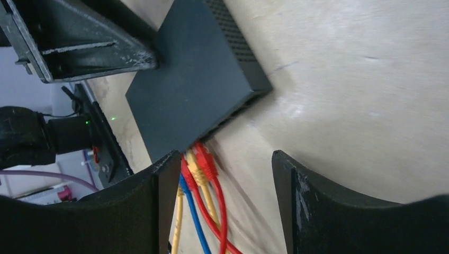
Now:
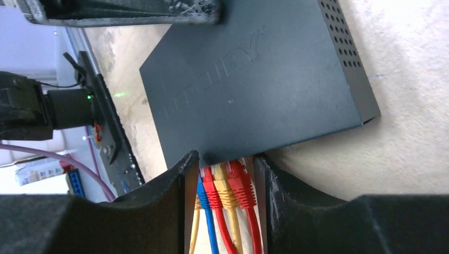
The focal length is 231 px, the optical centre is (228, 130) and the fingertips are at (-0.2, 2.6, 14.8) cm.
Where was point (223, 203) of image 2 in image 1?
[197, 181]
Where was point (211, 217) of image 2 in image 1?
[191, 198]
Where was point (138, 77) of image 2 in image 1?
[126, 101]
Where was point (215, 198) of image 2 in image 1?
[191, 180]
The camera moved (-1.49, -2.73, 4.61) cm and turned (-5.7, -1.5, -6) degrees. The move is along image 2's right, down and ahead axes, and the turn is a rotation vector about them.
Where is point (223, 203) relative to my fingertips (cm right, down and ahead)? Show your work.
Match in image 1: (197, 181)
Lens distortion: small
Corrected for the turn = (197, 181) rotated by (5.7, 1.5, 6) degrees = (200, 154)
Shift in y = 154 - 203 = -49 px
Pixels from centre = 154 - 130 = 24 px
Depth = (focal length × move down - pixels from centre × move ahead) / shift = (231 × (-2.73) - 24 × 4.61) / (-49) = (-630.63 - 110.64) / (-49) = -741.27 / (-49) = 15.1 cm
Right of the camera = (x - centre x) × depth / focal length = (223 - 228) × 15.1 / 231 = -0.3 cm
Down from the camera = (y - centre y) × depth / focal length = (203 - 130) × 15.1 / 231 = 4.8 cm
Offset = (right, down, depth) - fingertips = (-0.3, 4.8, 15.1) - (-0.2, 2.6, 14.8) = (-0.1, 2.2, 0.3) cm
Would the fingertips close on that exact spot? maybe
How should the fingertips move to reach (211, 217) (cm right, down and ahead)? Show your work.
Match in image 1: (191, 198)
Lens distortion: small
Corrected for the turn = (191, 198) rotated by (5.7, 1.5, 6) degrees = (192, 170)
Shift in y = 170 - 217 = -47 px
Pixels from centre = 170 - 130 = 40 px
Depth = (focal length × move down - pixels from centre × move ahead) / shift = (231 × (-2.73) - 40 × 4.61) / (-47) = (-630.63 - 184.4) / (-47) = -815.03 / (-47) = 17.3 cm
Right of the camera = (x - centre x) × depth / focal length = (211 - 228) × 17.3 / 231 = -1.3 cm
Down from the camera = (y - centre y) × depth / focal length = (217 - 130) × 17.3 / 231 = 6.5 cm
Offset = (right, down, depth) - fingertips = (-1.3, 6.5, 17.3) - (-0.2, 2.6, 14.8) = (-1.1, 3.9, 2.5) cm
Would the fingertips close on that exact spot? no
